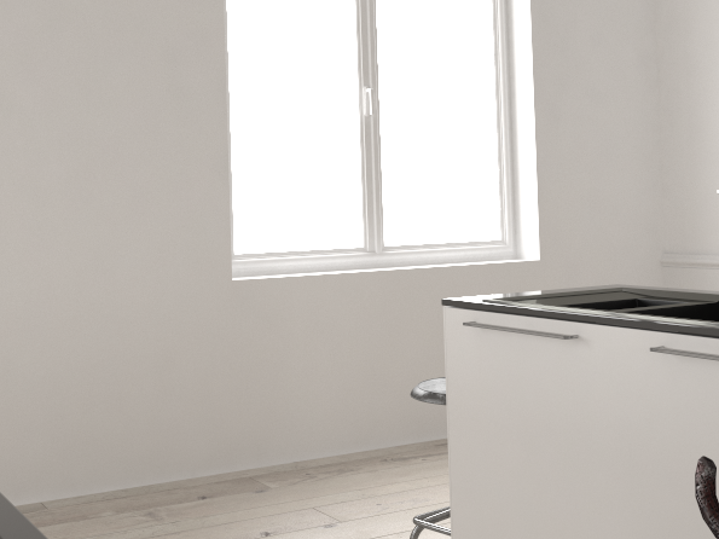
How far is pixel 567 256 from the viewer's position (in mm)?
5695

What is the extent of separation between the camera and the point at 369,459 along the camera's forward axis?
4872 mm

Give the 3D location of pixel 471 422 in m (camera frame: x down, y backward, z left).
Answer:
(0.39, -2.79, -0.28)

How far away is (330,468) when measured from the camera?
4730mm

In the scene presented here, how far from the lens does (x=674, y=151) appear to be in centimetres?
595

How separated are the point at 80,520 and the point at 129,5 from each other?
81.8 inches

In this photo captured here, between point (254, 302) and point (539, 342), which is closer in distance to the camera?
point (539, 342)

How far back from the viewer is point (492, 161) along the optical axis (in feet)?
18.7

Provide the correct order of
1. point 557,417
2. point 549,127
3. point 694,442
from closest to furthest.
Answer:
point 694,442, point 557,417, point 549,127

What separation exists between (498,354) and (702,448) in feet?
2.04

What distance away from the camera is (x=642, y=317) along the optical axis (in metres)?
2.33

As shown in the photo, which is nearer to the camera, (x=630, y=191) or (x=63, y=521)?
(x=63, y=521)

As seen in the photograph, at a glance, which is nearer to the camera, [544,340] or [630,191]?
[544,340]

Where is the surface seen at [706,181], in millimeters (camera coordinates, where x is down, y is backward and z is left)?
(-470, -5786, -1829)

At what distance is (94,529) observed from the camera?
3878mm

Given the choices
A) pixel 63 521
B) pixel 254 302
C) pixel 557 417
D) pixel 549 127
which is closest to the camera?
pixel 557 417

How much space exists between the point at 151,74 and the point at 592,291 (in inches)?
90.5

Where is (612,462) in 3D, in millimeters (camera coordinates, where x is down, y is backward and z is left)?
(409, -2381, -538)

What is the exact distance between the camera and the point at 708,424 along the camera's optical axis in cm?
215

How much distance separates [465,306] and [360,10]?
277cm

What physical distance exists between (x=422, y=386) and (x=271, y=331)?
5.11 feet

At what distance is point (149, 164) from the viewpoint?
4457mm

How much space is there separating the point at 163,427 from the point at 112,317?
1.72 ft
